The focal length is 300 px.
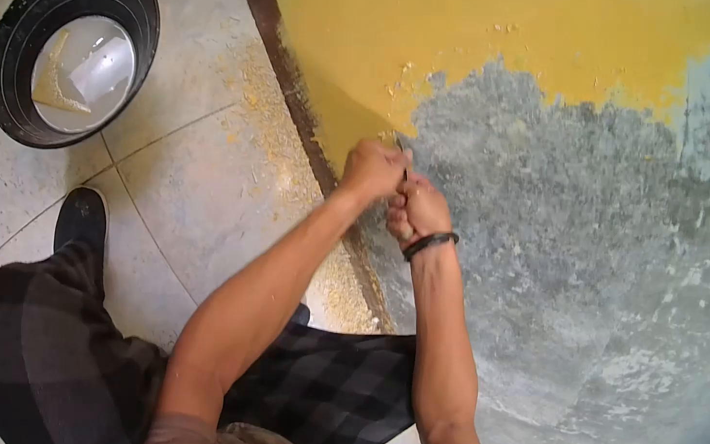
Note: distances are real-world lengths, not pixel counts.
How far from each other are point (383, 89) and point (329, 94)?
0.432 ft

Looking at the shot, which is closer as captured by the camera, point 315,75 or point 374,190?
point 374,190

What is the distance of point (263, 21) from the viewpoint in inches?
19.09

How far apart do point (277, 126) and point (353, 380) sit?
50.1cm

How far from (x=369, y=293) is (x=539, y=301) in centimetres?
48.9

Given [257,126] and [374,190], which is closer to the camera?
[374,190]

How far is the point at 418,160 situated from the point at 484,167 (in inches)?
4.32

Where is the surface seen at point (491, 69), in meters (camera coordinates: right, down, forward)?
(0.155, -0.164, 0.274)

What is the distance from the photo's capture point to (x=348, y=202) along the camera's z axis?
32.8cm

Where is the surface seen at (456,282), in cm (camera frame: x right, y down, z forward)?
(11.6, 7.0, 32.2)

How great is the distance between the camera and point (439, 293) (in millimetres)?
324

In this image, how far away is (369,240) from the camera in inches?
26.09

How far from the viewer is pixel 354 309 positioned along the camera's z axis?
84.0 centimetres

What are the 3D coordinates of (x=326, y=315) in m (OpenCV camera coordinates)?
(-0.073, 0.254, 0.775)

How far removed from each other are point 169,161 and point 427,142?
1.454ft

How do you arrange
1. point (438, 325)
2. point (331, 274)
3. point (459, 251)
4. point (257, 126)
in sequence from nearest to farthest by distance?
point (438, 325), point (459, 251), point (257, 126), point (331, 274)

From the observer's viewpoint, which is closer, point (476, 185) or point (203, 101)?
point (476, 185)

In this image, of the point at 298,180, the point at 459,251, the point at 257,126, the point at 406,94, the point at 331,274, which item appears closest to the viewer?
the point at 406,94

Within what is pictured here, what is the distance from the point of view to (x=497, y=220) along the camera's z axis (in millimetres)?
383

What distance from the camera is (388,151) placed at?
0.401 metres

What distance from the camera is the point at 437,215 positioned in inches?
12.87

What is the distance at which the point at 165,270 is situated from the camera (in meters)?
0.482

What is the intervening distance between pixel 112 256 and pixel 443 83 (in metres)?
0.605
